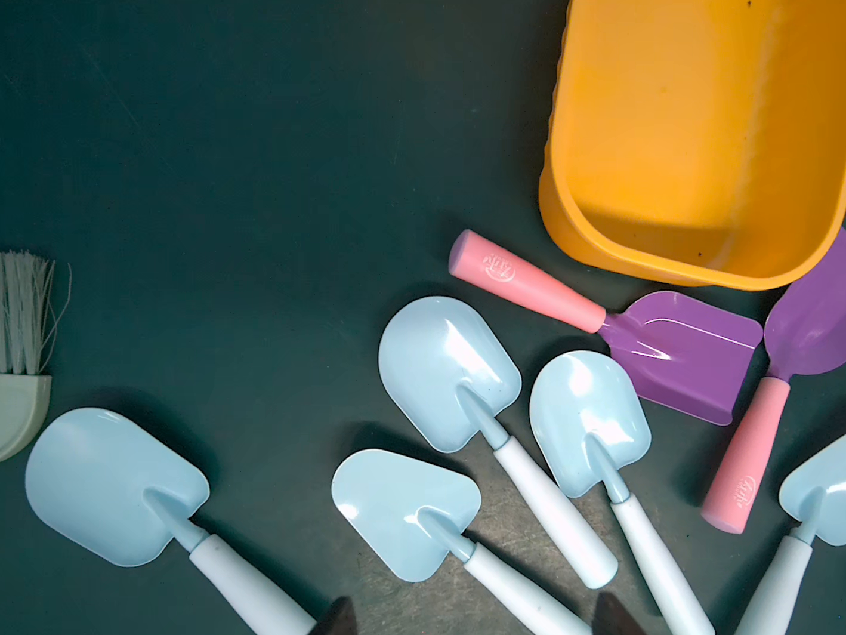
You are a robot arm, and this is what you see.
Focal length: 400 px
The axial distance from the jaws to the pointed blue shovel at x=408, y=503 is 12.1 centimeters.
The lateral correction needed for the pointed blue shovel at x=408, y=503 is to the left.
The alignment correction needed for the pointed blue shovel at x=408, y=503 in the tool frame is 4.2 centimeters to the left and 9.7 centimeters down.
